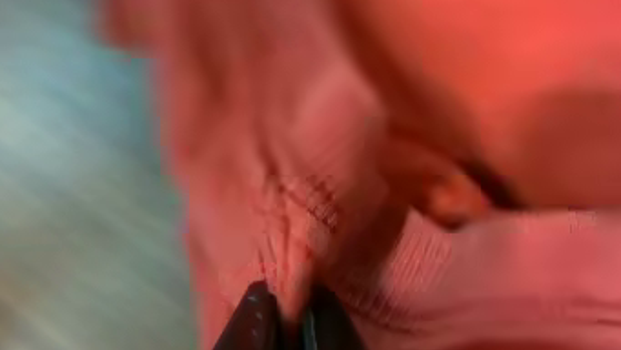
Compute the distance between the fingertips and the red fabric at 545,4. Use inches.
3.6 in
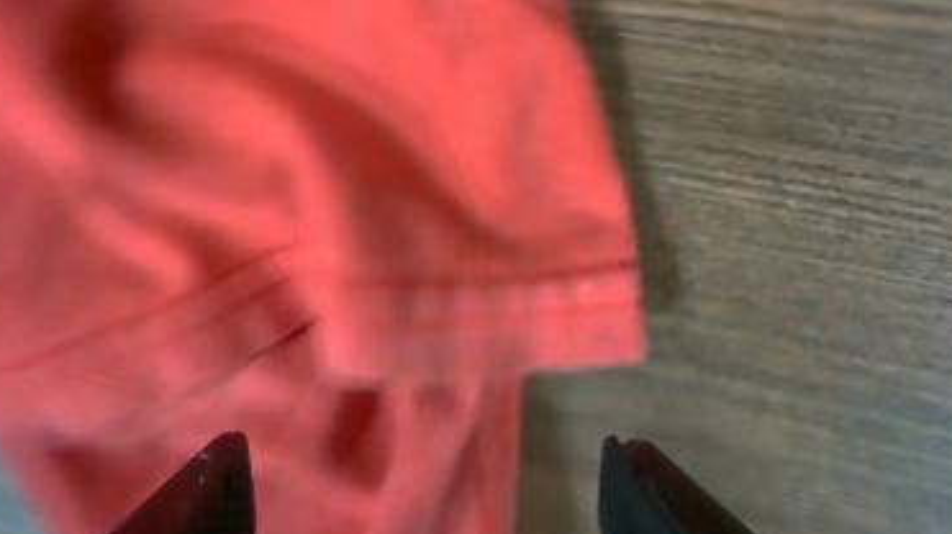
Compute the distance between the fingertips and the hem at 481,314. Use inches.
1.4 in
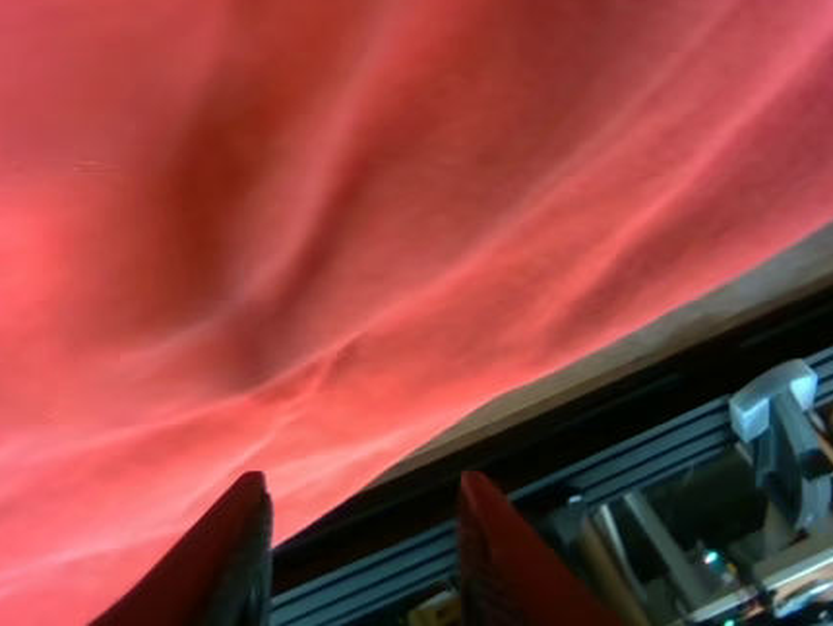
Compute the distance between the fingertips and the black rail at 678,442. Use inches.
6.3 in
